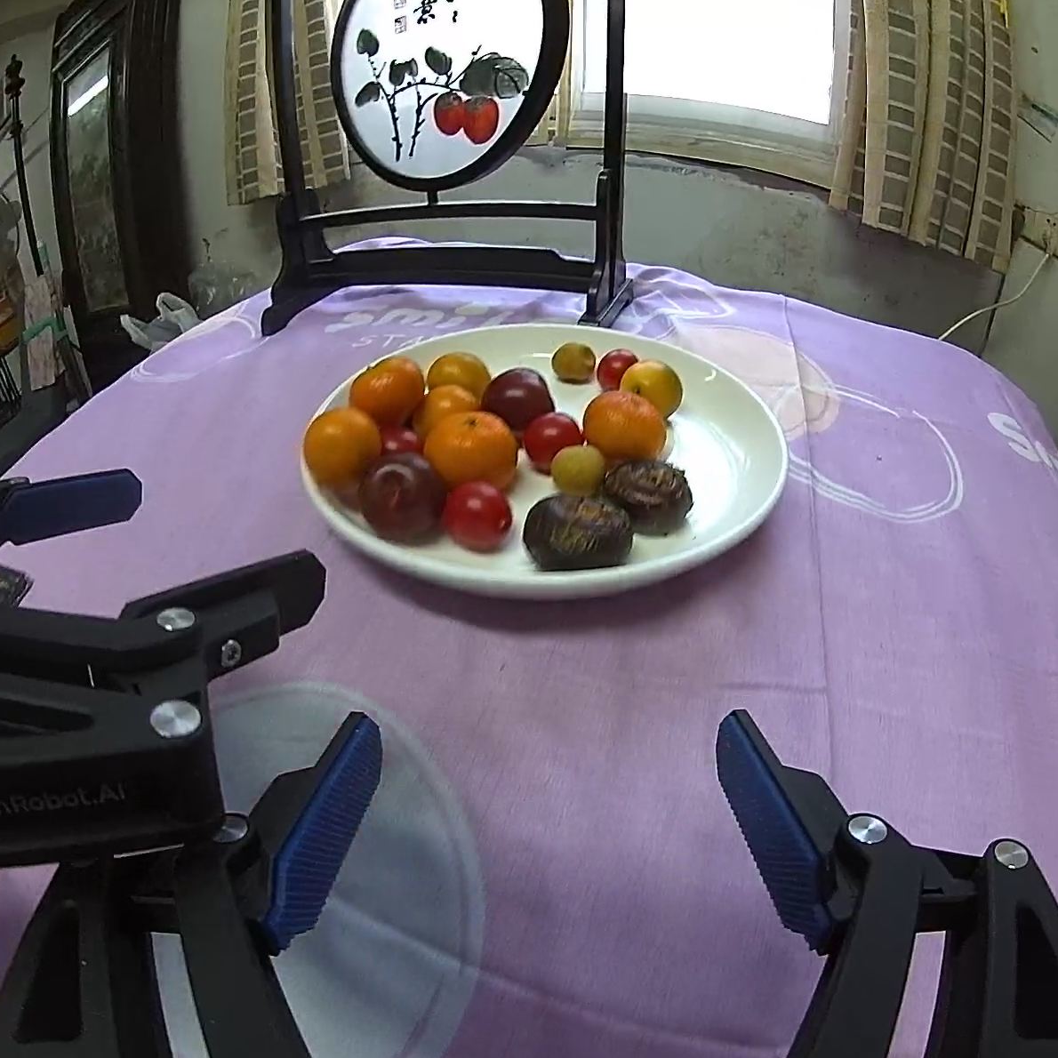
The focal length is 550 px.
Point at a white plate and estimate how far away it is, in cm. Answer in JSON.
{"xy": [727, 442], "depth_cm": 29.6}
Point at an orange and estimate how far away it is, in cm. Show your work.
Position in the image: (470, 445)
Endpoints: (423, 449), (517, 451)
Size in the image = √((517 − 423)² + (451 − 449)²) = 94 px
Physical size ≈ 4.4 cm
Depth = focal length × physical size ÷ size in the image = 550 × 4.4 ÷ 94 = 25.7 cm
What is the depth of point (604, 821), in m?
0.167
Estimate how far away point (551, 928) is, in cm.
14.2
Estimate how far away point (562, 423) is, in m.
0.271
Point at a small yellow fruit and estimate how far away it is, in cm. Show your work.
Position in the image: (653, 381)
Endpoints: (628, 368), (681, 401)
Size in the image = √((681 − 628)² + (401 − 368)²) = 62 px
Physical size ≈ 3.7 cm
Depth = focal length × physical size ÷ size in the image = 550 × 3.7 ÷ 62 = 32.8 cm
